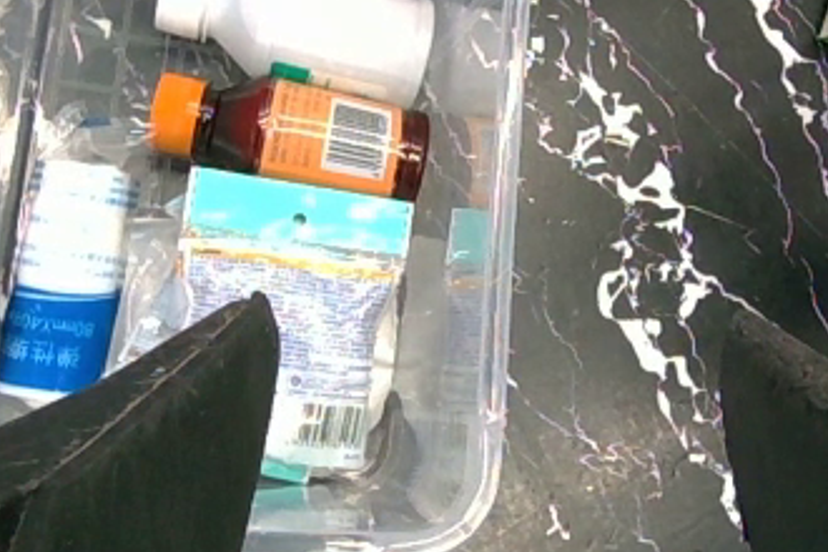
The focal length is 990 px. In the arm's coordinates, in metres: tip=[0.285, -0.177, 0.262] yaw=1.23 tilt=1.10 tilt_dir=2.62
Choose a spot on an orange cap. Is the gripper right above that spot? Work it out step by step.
Orange cap: at (179, 96)
Spot straight below the gripper: (306, 372)
Offset right in the image ~ -0.048 m
Offset up in the image ~ 0.097 m
Image right, in the arm's axes = (cos(yaw), sin(yaw)) = (cos(1.23), sin(1.23)) = (0.334, 0.942)
Image up, in the arm's axes = (-sin(yaw), cos(yaw)) = (-0.942, 0.334)
Move = offset right * image right + offset up * image up = -0.048 * (0.334, 0.942) + 0.097 * (-0.942, 0.334) = (-0.107, -0.013) m
Goal = tip + move = (0.285, -0.177) + (-0.107, -0.013) = (0.178, -0.190) m
Length of the move = sqrt((-0.107)**2 + (-0.013)**2) = 0.108 m
Lined up (within 0.02 m)? 0.108 >= 0.02, so no
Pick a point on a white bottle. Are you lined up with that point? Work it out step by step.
White bottle: at (362, 36)
Spot straight below the gripper: (306, 372)
Offset right in the image ~ 0.014 m
Offset up in the image ~ 0.122 m
Image right, in the arm's axes = (cos(yaw), sin(yaw)) = (cos(1.23), sin(1.23)) = (0.334, 0.942)
Image up, in the arm's axes = (-sin(yaw), cos(yaw)) = (-0.942, 0.334)
Move = offset right * image right + offset up * image up = 0.014 * (0.334, 0.942) + 0.122 * (-0.942, 0.334) = (-0.110, 0.054) m
Goal = tip + move = (0.285, -0.177) + (-0.110, 0.054) = (0.175, -0.123) m
Length of the move = sqrt((-0.110)**2 + 0.054**2) = 0.123 m
Lined up (within 0.02 m)? 0.123 >= 0.02, so no
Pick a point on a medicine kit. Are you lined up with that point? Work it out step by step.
Medicine kit: at (217, 36)
Spot straight below the gripper: (306, 372)
Offset right in the image ~ -0.036 m
Offset up in the image ~ 0.123 m
Image right, in the arm's axes = (cos(yaw), sin(yaw)) = (cos(1.23), sin(1.23)) = (0.334, 0.942)
Image up, in the arm's axes = (-sin(yaw), cos(yaw)) = (-0.942, 0.334)
Move = offset right * image right + offset up * image up = -0.036 * (0.334, 0.942) + 0.123 * (-0.942, 0.334) = (-0.128, 0.007) m
Goal = tip + move = (0.285, -0.177) + (-0.128, 0.007) = (0.157, -0.170) m
Length of the move = sqrt((-0.128)**2 + 0.007**2) = 0.128 m
Lined up (within 0.02 m)? 0.128 >= 0.02, so no
